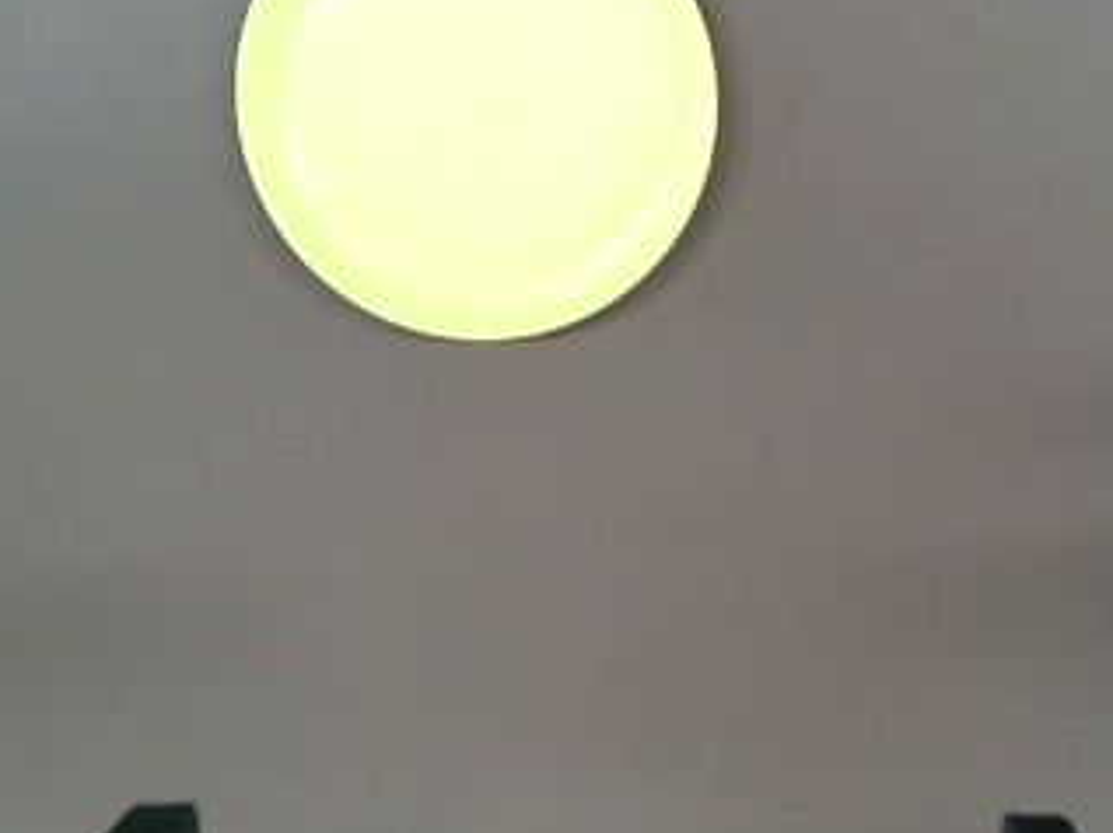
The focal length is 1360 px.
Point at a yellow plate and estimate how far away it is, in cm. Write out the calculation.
Pixel: (474, 54)
Endpoints: (236, 96), (715, 96)
Apparent size = 715 - 236 = 479 px
Physical size ~ 18.6 cm
Depth = focal length * physical size / apparent size = 1360 * 18.6 / 479 = 52.8 cm
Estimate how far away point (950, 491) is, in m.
0.577
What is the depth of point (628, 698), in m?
0.593
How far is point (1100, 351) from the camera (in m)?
0.566
